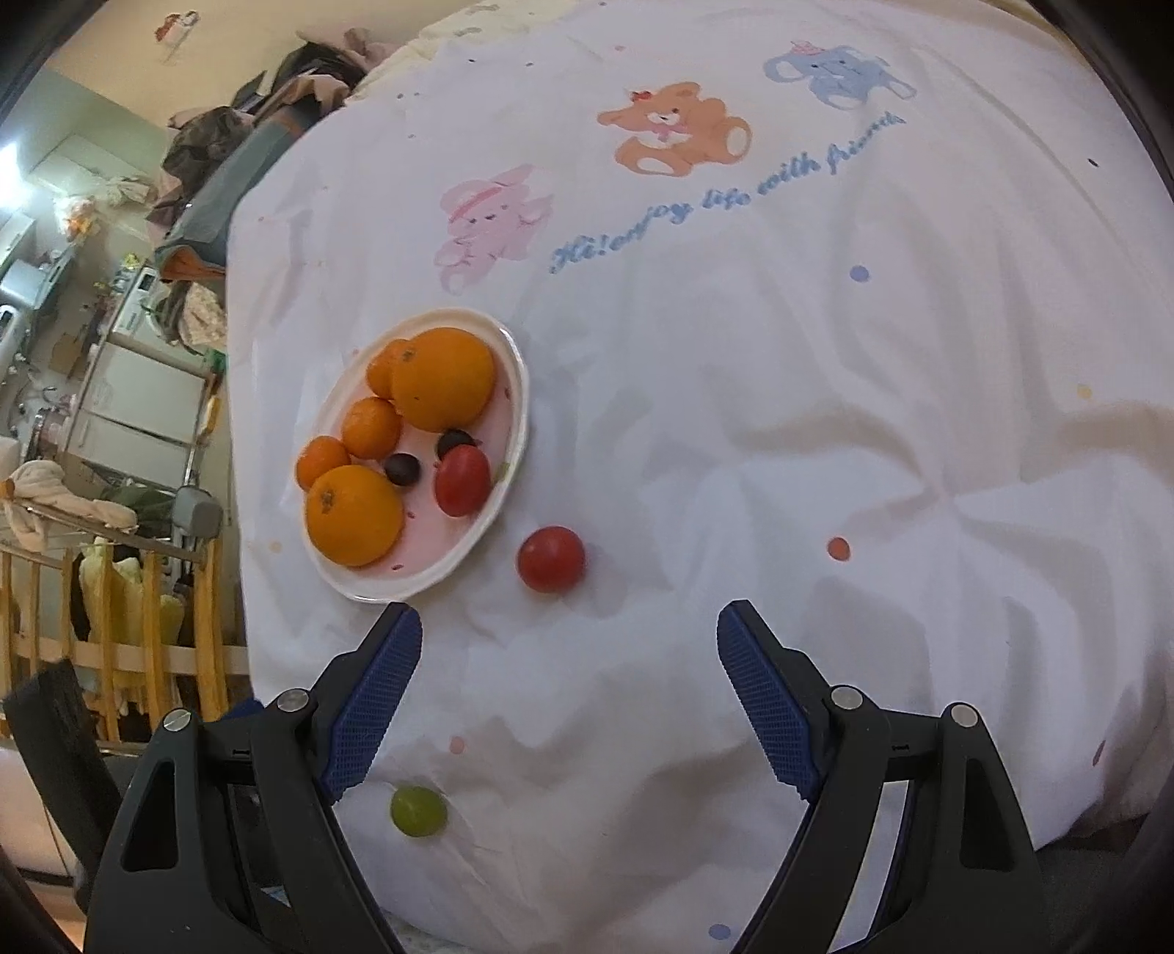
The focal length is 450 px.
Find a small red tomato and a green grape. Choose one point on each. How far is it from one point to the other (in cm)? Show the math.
Small red tomato: pixel (552, 558), depth: about 20.0 cm
Green grape: pixel (417, 809), depth: about 18.2 cm
Gap across the image: about 15.3 cm
Depth gap = 20.0 - 18.2 = 1.8 cm
Straight-line distance = sqrt(gap across the image^2 + depth gap^2) = sqrt(15.3^2 + 1.8^2) = 15.4 cm
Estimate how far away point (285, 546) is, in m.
0.30
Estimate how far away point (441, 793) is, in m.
0.20
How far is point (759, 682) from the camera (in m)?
0.09
